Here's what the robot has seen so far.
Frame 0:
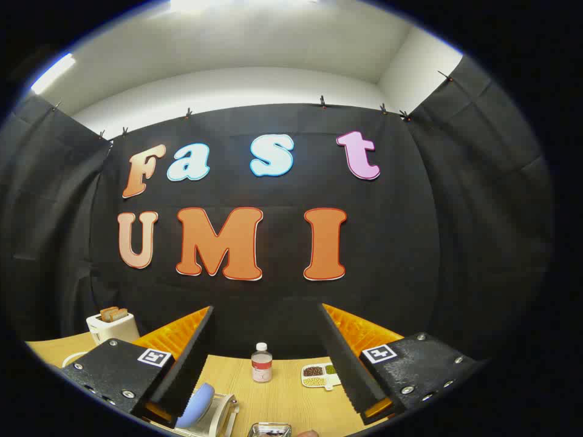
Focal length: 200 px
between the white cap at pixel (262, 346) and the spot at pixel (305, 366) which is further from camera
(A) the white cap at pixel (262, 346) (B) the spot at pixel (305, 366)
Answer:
B
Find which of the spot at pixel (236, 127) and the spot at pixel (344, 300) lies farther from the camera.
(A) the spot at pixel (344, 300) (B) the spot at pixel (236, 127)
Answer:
B
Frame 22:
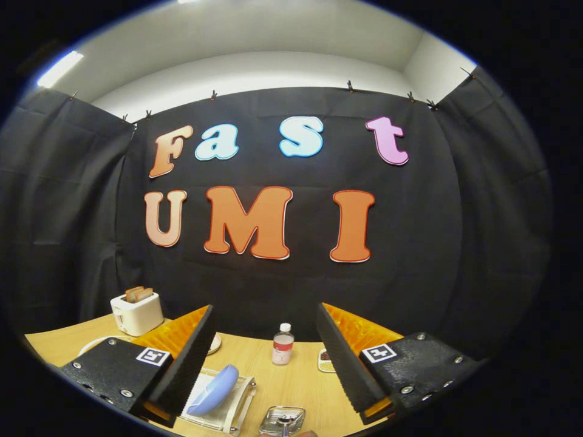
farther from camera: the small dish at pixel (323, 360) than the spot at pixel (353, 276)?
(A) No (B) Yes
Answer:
A
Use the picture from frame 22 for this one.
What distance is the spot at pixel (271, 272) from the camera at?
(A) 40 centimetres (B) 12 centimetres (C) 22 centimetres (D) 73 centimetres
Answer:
D
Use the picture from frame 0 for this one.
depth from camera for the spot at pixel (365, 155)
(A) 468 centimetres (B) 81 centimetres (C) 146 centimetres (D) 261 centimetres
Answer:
B
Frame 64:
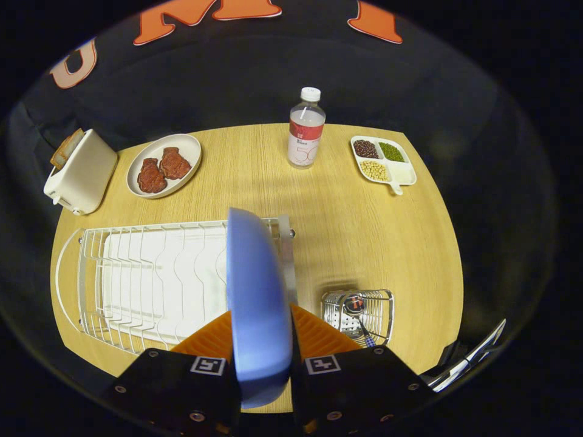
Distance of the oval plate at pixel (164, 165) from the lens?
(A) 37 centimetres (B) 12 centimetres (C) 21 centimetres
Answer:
A
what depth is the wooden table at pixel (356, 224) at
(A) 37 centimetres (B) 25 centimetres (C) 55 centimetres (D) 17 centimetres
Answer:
A
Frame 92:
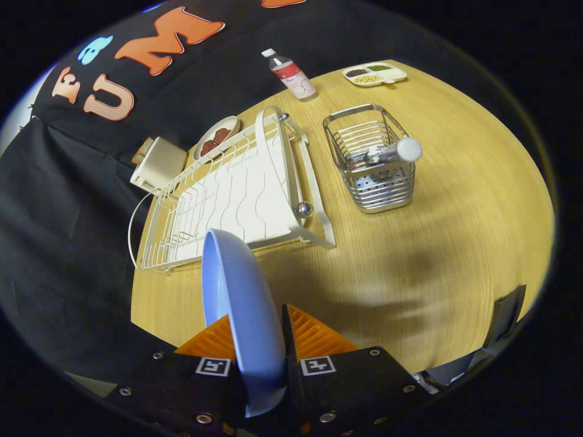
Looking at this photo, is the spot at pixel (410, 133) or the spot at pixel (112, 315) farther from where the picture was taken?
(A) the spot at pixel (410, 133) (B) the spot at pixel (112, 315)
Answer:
B
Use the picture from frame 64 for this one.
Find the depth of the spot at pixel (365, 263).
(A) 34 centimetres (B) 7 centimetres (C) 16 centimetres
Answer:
A
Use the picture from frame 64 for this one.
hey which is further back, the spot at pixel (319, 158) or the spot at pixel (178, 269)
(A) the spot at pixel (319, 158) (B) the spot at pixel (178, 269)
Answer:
A
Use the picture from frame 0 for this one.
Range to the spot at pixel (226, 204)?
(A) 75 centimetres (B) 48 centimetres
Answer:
A
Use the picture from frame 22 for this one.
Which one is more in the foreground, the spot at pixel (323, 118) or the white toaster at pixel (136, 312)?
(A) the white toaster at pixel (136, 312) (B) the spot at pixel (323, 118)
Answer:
A
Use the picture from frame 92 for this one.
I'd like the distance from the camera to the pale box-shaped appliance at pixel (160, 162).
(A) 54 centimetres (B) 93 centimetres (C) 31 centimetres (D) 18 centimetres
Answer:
A
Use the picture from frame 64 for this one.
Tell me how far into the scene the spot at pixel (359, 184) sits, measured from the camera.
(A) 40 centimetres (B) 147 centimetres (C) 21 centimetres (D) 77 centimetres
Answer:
A
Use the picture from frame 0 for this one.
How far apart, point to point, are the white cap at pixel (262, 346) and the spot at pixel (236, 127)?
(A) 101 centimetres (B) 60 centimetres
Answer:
A
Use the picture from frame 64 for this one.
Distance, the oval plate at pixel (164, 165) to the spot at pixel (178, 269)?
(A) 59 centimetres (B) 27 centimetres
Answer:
B
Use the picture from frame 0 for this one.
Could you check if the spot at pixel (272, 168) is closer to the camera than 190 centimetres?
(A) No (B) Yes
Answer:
B
